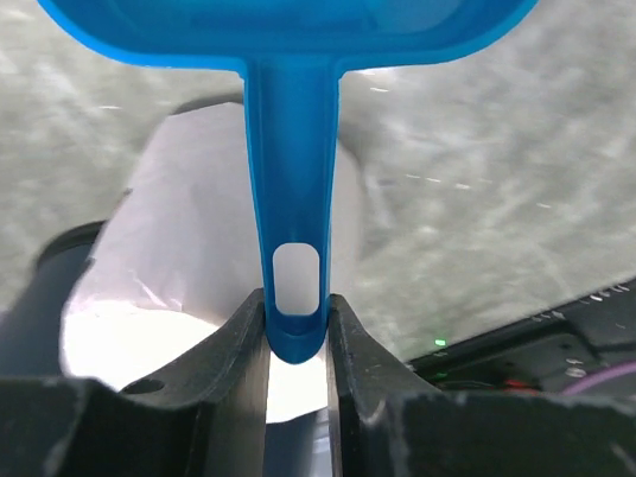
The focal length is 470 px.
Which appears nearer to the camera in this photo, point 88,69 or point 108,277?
point 108,277

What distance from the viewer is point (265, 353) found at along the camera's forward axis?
93mm

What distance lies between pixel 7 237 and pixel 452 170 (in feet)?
0.954

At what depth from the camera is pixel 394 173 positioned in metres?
0.238

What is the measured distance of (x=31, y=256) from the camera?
0.323 metres

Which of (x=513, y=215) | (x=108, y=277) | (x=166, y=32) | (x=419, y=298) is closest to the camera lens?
(x=166, y=32)

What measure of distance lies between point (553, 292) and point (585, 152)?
0.336 ft

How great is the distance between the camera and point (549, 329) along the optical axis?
1.006 ft

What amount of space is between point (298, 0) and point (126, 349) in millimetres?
136

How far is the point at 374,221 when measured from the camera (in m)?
0.263

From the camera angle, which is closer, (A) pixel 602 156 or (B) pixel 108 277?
(B) pixel 108 277

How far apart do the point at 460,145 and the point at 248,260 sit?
0.120 metres

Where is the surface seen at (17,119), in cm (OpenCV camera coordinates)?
(-15.8, -6.2, 24.3)

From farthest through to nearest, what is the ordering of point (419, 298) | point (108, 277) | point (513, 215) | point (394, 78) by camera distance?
point (419, 298), point (513, 215), point (394, 78), point (108, 277)

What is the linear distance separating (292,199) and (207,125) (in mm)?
114

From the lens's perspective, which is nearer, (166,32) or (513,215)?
(166,32)

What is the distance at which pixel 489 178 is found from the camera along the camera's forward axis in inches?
9.17

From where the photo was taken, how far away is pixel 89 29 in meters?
0.098

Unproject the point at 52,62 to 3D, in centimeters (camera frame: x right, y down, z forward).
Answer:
(-12.4, -8.3, 21.8)

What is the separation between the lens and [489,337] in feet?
1.060

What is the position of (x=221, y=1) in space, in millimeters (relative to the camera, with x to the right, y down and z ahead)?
(-22, -53, 104)

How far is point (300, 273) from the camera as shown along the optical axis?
4.70 inches

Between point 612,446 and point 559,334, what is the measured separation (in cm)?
30.8
